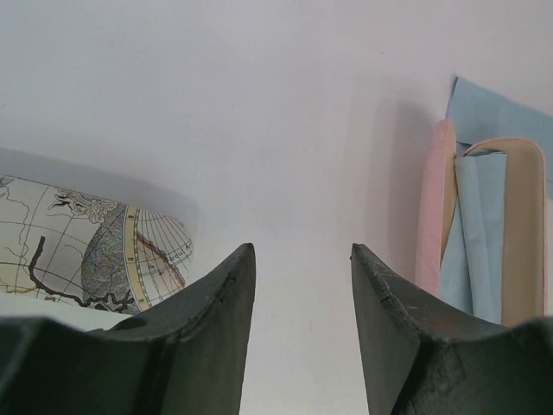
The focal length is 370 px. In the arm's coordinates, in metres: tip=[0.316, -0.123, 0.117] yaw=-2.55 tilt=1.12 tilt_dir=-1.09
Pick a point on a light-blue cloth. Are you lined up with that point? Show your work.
Light-blue cloth: at (471, 268)
Spot straight below the gripper: (268, 271)
Error right in the picture ≈ 0.143 m
Error up in the picture ≈ 0.003 m
Picture right, in the arm's axes = (cos(yaw), sin(yaw)) = (cos(-2.55), sin(-2.55)) = (-0.830, -0.558)
Picture up, in the arm's axes = (-sin(yaw), cos(yaw)) = (0.558, -0.830)
Move = error right × picture right + error up × picture up = 0.143 × (-0.830, -0.558) + 0.003 × (0.558, -0.830) = (-0.117, -0.082) m
New position = tip + move = (0.316, -0.123) + (-0.117, -0.082) = (0.199, -0.205) m
Length of the move = √((-0.117)² + (-0.082)²) = 0.143 m
Lined up (within 0.02 m)? 0.143 ≥ 0.02, so no
